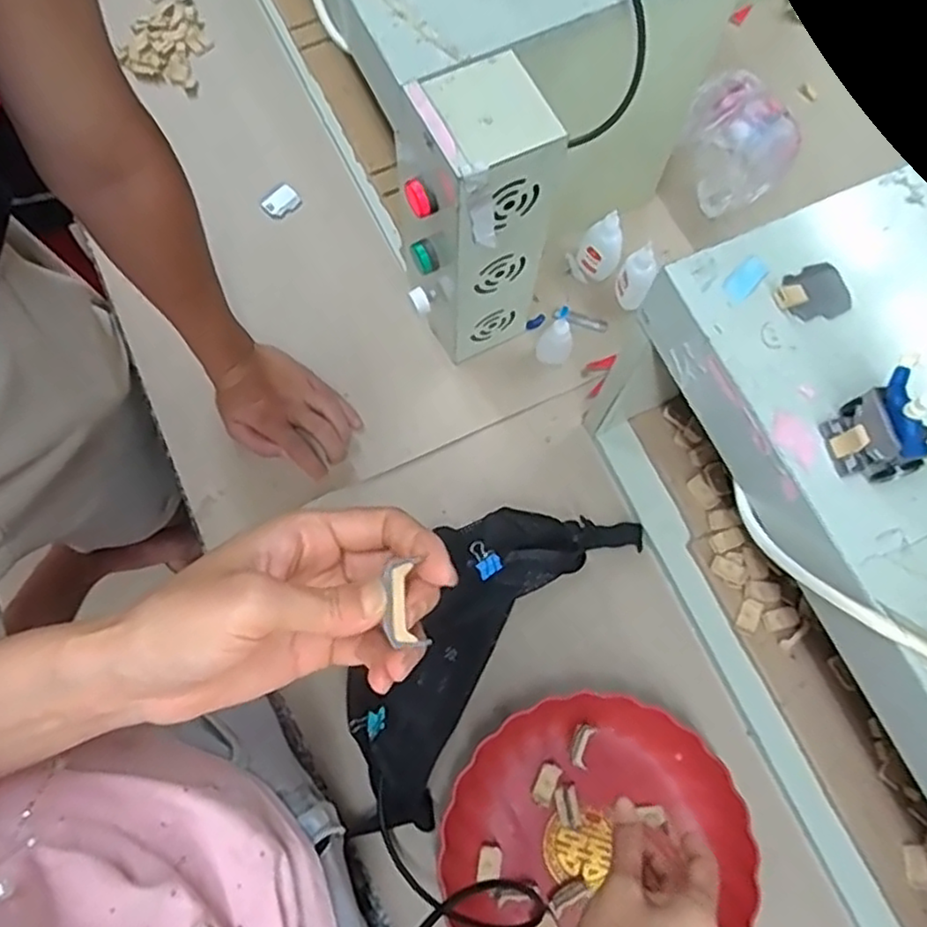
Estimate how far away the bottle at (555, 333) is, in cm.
68.4
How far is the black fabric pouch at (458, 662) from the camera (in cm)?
58.5
